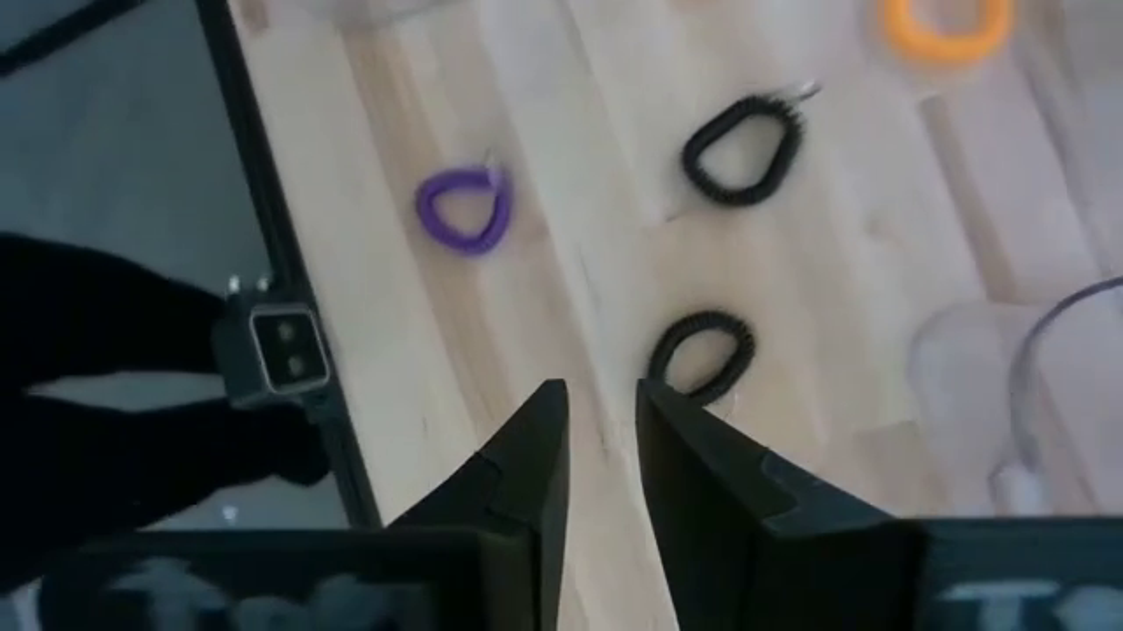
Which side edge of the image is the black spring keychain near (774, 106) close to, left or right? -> Right.
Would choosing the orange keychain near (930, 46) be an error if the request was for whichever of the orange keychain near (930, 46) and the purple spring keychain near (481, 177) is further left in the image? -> Yes.
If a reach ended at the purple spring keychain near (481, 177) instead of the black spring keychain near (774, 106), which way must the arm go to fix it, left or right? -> Right.
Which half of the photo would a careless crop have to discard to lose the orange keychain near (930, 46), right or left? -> Right.
